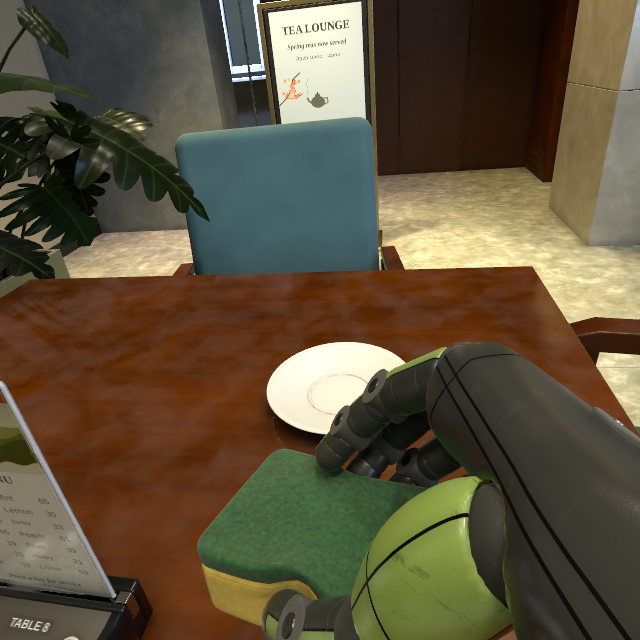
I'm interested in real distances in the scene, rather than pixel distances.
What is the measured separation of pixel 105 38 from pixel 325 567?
3.742 meters

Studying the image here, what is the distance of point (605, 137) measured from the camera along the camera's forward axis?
240.4cm

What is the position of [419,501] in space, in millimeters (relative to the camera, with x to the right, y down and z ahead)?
(21, 39, 99)

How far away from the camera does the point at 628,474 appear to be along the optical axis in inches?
2.93

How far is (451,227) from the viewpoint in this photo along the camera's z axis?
3.133 metres

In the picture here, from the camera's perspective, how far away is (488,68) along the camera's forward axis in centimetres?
404.8

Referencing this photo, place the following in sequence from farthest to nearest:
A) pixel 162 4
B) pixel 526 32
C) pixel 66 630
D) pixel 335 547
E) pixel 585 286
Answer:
pixel 526 32 → pixel 162 4 → pixel 585 286 → pixel 66 630 → pixel 335 547

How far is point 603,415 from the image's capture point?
9.8cm

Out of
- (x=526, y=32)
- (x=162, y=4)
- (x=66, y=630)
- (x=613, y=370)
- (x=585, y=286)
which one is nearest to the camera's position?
(x=66, y=630)

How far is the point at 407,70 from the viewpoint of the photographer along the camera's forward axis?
4141mm

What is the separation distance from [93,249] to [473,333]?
3447 millimetres

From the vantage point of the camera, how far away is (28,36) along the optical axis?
9.972 ft

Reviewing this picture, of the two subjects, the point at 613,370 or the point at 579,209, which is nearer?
the point at 613,370

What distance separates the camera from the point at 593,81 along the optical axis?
2544 mm

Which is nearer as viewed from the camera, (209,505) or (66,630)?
(66,630)

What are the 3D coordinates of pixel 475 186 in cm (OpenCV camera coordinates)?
(133.5, -114.6, 397.7)

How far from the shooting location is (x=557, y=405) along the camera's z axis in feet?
0.323

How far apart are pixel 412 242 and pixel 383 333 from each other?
2.481m

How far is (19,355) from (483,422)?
67.3 cm

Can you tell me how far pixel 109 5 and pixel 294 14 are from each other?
1361 mm

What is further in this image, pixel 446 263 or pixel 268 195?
pixel 446 263

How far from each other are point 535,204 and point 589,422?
3746 millimetres

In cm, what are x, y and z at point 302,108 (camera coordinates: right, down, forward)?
(-10.0, -121.4, 265.8)
